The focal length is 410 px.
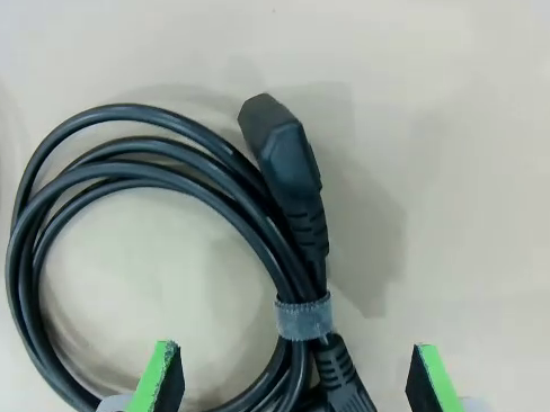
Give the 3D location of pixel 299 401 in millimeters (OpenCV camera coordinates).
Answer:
(10, 81, 155)

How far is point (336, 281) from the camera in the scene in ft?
0.54

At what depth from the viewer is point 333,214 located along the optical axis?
160mm

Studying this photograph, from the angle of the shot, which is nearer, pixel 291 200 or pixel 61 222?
pixel 291 200

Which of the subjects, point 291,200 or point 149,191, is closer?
point 291,200

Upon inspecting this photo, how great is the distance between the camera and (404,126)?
0.15 m

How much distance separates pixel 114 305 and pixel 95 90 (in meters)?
0.10

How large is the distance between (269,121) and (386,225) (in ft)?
0.23

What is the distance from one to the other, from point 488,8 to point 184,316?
187 millimetres

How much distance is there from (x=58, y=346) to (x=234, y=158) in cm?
13.9

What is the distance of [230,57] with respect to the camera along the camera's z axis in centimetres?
15.2

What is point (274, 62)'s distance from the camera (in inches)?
5.94

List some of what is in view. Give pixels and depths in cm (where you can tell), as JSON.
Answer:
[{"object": "strapped power cable coil", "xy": [287, 171]}, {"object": "table", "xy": [484, 93], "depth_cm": 14.6}]

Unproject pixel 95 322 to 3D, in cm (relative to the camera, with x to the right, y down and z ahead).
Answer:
(-8.7, 5.5, 17.8)

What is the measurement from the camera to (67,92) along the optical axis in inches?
6.26

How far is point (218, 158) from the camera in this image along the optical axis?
140 millimetres

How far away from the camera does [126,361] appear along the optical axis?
0.18 meters
